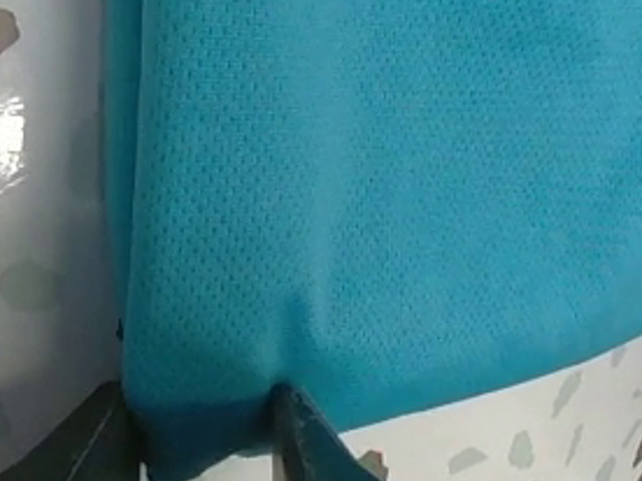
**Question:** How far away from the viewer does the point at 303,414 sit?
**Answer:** About 124 millimetres.

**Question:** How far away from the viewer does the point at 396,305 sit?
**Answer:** About 166 millimetres.

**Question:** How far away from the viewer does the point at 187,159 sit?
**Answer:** About 126 millimetres.

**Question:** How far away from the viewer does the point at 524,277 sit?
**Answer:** About 190 millimetres.

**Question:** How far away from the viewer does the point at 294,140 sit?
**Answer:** About 138 millimetres.

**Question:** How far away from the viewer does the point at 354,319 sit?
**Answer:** About 159 millimetres.

